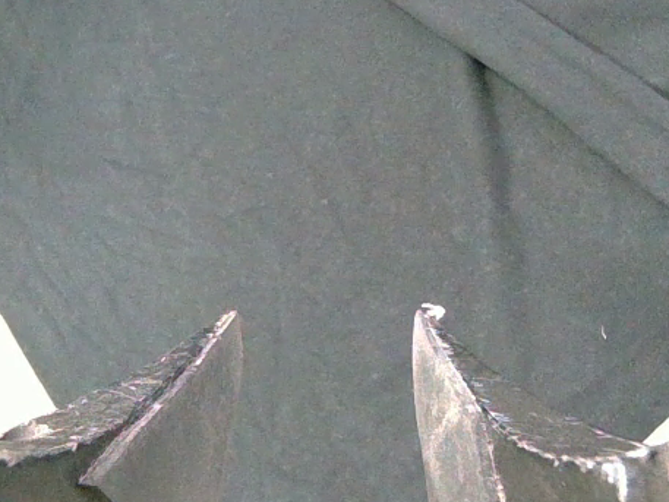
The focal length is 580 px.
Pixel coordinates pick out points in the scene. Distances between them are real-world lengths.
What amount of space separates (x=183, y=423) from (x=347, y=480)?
0.668ft

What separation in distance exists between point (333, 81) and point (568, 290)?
156mm

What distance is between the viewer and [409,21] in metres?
0.285

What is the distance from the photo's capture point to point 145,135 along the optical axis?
0.353 meters

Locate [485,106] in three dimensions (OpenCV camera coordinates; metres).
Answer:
(0.070, -0.067, 0.265)

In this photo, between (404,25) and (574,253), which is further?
(404,25)

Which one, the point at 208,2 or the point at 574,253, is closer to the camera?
the point at 574,253

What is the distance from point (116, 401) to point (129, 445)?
1.8 cm

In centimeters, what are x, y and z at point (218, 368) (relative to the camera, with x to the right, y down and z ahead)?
(-2.5, 2.5, 12.3)

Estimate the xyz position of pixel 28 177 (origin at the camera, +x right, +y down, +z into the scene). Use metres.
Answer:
(-0.210, -0.050, 0.397)

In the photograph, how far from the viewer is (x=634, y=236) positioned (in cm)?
23.3

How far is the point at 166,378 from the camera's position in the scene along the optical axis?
0.101 meters

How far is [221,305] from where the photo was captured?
0.321m

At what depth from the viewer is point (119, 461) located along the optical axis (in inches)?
2.80

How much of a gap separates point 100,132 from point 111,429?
0.331 metres

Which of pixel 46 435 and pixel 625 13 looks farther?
pixel 625 13

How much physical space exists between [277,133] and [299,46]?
0.159 ft

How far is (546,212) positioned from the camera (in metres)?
0.250

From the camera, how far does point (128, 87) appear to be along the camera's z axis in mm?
362

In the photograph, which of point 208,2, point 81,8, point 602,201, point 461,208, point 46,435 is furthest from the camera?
point 81,8

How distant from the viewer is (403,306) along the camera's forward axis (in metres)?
0.275

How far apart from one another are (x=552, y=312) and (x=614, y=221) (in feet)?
0.150

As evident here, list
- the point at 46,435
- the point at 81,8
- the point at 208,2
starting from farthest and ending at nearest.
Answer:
1. the point at 81,8
2. the point at 208,2
3. the point at 46,435
